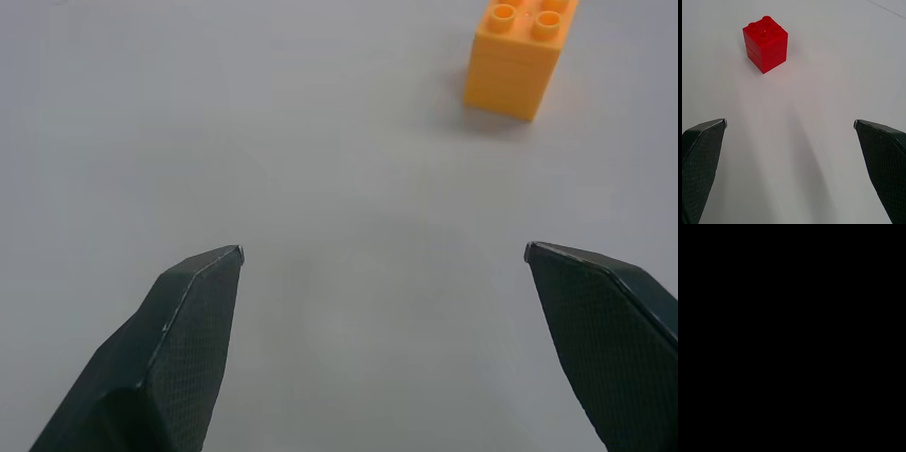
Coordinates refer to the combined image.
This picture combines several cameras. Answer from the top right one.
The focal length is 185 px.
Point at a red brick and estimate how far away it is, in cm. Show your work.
Pixel: (765, 43)
Opposite edges: (754, 22), (779, 64)
Size in pixels = √((779 − 754)² + (64 − 22)²) = 49 px
Physical size ≈ 4.7 cm
Distance from the camera = focal length × physical size ÷ size in pixels = 185 × 4.7 ÷ 49 = 17.7 cm
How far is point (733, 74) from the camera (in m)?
0.19
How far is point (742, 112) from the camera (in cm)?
17.4
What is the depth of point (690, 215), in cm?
6.2
